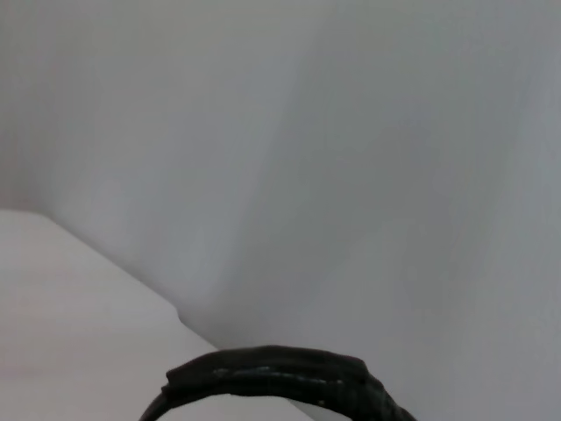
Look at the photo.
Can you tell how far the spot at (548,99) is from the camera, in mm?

424 mm.

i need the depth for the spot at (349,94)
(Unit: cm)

54.7 cm.

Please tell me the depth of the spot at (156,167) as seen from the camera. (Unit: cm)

74.4 cm.

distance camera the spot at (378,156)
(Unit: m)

0.521 m.

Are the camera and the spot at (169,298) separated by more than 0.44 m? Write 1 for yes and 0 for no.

1

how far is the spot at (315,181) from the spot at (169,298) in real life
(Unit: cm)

27.2 cm.

